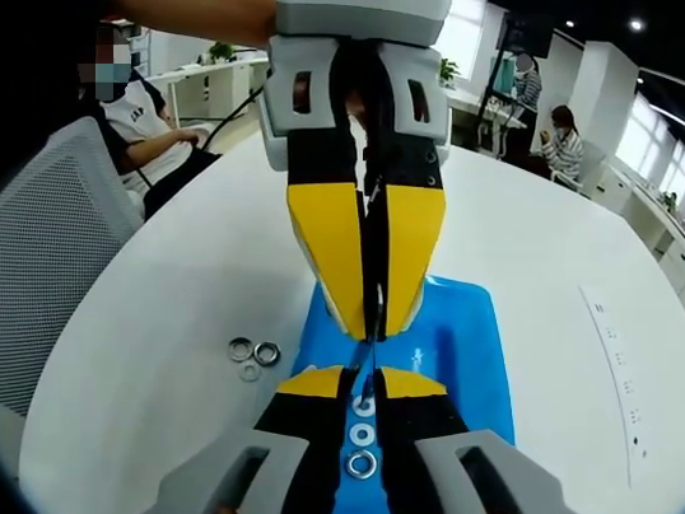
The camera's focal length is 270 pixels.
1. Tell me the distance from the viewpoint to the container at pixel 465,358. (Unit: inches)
Roughly 6.8 inches.
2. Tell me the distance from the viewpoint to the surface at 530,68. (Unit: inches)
Roughly 45.7 inches.
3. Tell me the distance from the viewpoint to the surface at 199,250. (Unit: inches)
Roughly 9.6 inches.
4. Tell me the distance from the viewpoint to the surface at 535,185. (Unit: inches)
Roughly 20.5 inches.
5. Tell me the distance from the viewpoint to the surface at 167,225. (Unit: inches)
Roughly 10.3 inches.
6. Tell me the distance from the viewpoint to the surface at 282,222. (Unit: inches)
Roughly 11.5 inches.
